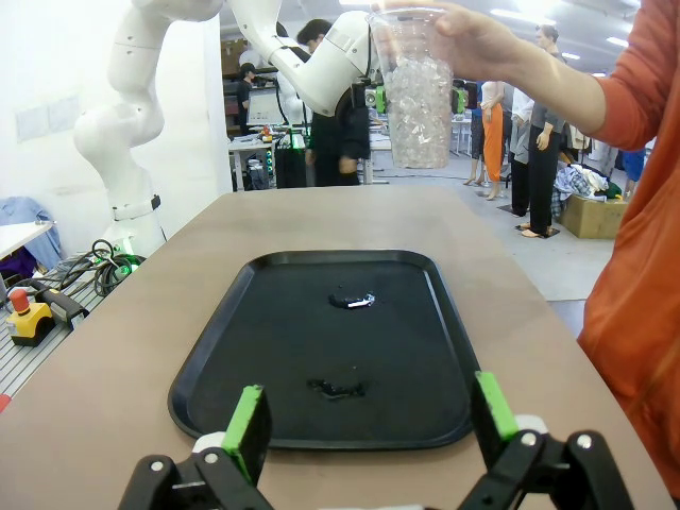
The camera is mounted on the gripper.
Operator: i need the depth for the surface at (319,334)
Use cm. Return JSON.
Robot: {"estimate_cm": 37.3}
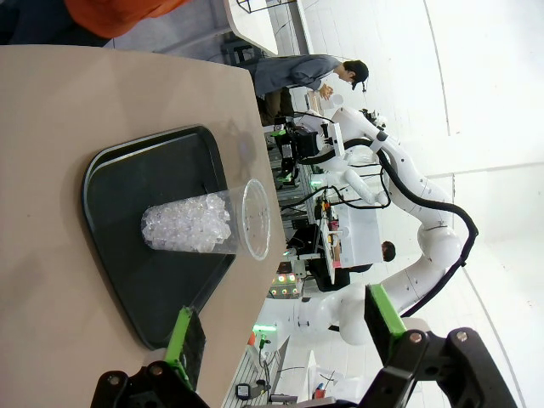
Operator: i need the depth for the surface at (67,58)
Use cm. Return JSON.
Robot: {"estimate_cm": 24.0}
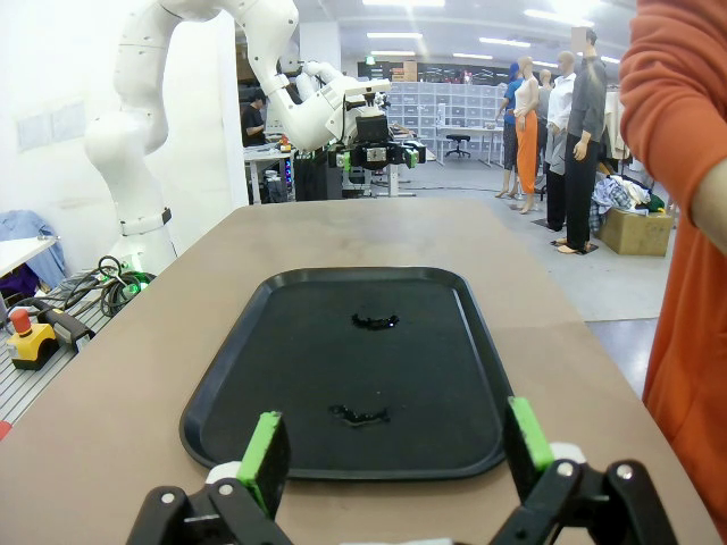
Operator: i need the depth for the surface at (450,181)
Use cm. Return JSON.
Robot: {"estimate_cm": 465.7}
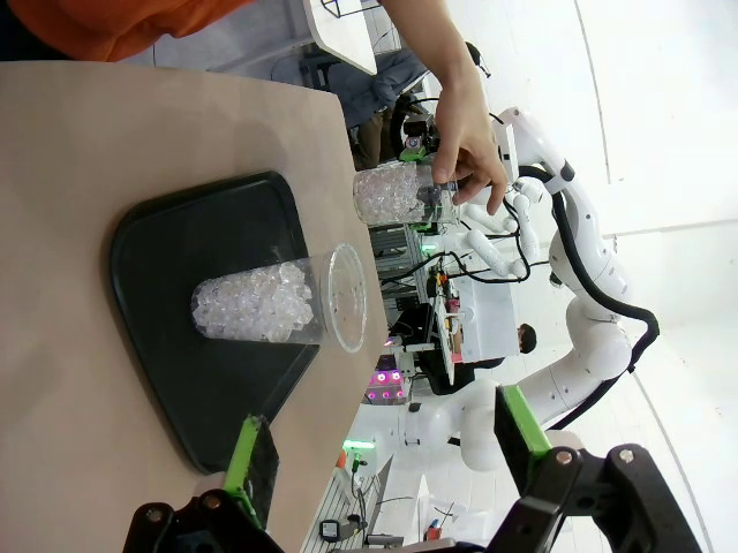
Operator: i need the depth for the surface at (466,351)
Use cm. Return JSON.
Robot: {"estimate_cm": 258.8}
